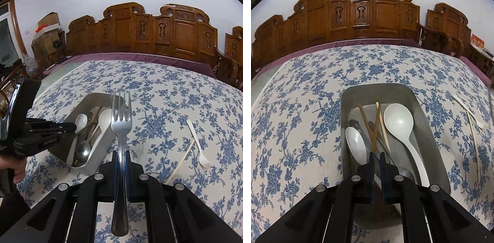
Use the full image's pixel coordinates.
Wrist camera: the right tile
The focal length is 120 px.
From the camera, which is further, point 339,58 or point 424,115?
point 339,58

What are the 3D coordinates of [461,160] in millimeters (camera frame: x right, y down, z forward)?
(175, 76, 168)

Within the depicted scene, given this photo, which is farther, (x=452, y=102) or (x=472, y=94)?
(x=472, y=94)

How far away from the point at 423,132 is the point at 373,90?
0.387 ft

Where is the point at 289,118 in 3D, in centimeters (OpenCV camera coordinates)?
(-19.9, -1.0, 22.2)

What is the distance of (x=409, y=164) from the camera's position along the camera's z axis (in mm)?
170

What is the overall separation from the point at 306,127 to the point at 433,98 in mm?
306

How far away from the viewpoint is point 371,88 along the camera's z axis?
0.678 ft

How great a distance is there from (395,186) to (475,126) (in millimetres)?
300

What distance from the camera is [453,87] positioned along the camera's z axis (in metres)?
0.307

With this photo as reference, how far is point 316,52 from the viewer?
0.451 m

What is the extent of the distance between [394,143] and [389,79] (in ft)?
0.617

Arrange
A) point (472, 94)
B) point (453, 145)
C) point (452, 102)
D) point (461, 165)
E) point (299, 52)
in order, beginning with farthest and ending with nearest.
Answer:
point (299, 52) > point (472, 94) > point (452, 102) > point (453, 145) > point (461, 165)

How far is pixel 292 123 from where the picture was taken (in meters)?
0.215

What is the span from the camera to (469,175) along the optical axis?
0.148 m

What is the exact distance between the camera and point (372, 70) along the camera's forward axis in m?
0.328

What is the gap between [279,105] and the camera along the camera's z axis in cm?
24.8

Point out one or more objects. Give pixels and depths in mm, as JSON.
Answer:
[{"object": "blue-flowered tablecloth", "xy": [289, 104], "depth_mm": 248}, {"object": "large white ladle-like spoon", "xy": [399, 119], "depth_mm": 194}, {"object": "smaller white spoon", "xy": [356, 140], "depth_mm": 176}, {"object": "brown chopstick", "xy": [375, 129], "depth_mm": 203}, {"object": "grey metal tray", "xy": [425, 139], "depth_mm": 169}]
